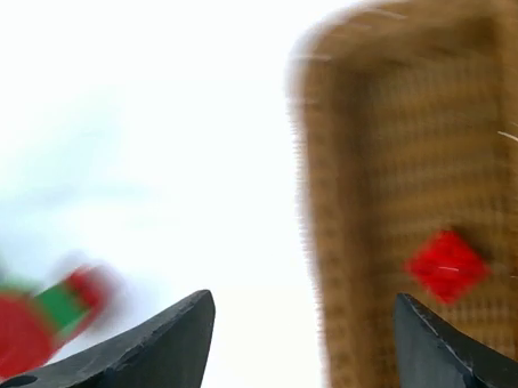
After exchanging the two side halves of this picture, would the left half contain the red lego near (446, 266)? yes
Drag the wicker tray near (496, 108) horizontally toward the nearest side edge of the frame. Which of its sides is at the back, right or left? left
